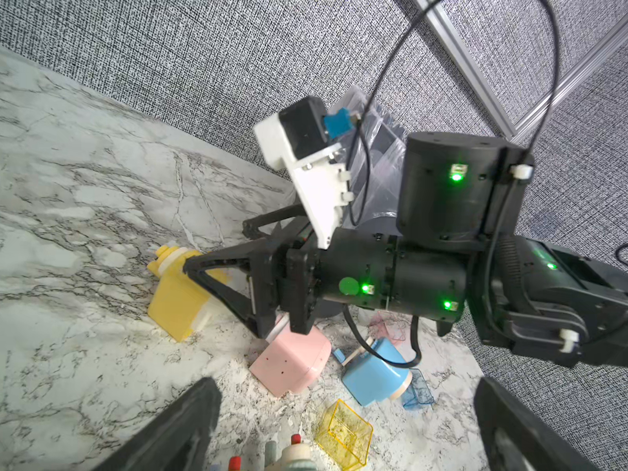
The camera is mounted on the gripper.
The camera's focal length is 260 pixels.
The camera sees the spot at pixel (283, 234) at a depth of 18.3 cm.
The camera is separated from the spot at pixel (560, 411) by 55.1 cm.
The spot at pixel (544, 195) has a depth from the camera of 67.8 cm.
Measured from the camera, the spot at pixel (114, 217) is 35.1 cm away.
Seen from the camera, the spot at pixel (150, 274) lies at a depth of 33.0 cm.
The depth of the spot at pixel (312, 260) is 17.5 cm.
